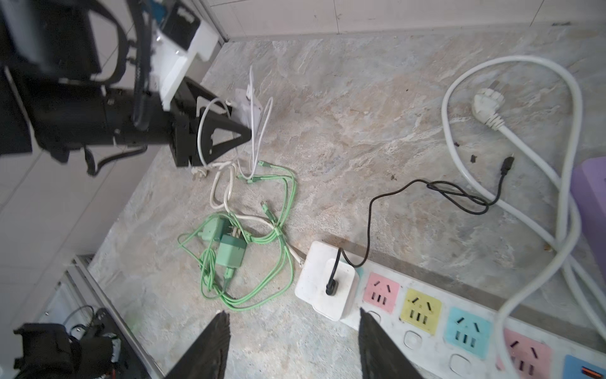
Q: lateral offset of the free pink socket near x=382, y=292 from the end effector's fingertips.
Answer:
Right: 11.0 cm.
Given the gripper's current pointing direction, how far ahead of the fingertips is the free pink socket near x=382, y=292?
Answer:
Approximately 12.0 cm.
